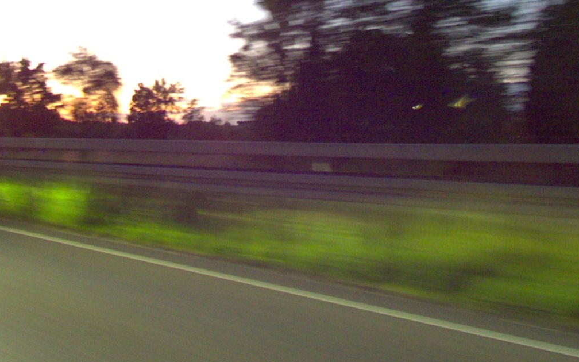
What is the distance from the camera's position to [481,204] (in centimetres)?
663

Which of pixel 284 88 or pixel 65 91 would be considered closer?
pixel 284 88

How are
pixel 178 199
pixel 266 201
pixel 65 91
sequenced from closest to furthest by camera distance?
pixel 178 199 < pixel 266 201 < pixel 65 91

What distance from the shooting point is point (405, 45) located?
66.2 feet

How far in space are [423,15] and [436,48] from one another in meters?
1.17

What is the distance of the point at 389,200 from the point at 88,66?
2871 cm

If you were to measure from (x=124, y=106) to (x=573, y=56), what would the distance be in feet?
77.1

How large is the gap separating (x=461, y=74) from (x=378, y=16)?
3586mm

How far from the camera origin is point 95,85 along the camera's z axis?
31764 millimetres

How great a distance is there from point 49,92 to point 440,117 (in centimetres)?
2591

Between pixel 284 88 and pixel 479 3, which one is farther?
pixel 284 88

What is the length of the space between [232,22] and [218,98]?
3.67m

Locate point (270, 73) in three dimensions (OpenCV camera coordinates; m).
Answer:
(-0.77, -4.35, 23.65)

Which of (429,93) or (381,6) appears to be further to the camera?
(429,93)

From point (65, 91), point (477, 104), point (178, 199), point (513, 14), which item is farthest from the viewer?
point (65, 91)

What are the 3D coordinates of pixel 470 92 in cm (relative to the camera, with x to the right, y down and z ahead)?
(631, -308, 2106)

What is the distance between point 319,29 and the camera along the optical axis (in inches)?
921

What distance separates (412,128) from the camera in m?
21.4

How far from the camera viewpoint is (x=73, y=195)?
8.83 m

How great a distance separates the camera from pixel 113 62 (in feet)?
107

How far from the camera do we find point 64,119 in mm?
37351

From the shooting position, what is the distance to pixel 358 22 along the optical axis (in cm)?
2098

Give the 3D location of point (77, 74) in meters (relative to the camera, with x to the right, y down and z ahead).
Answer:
(-12.14, -5.85, 31.32)
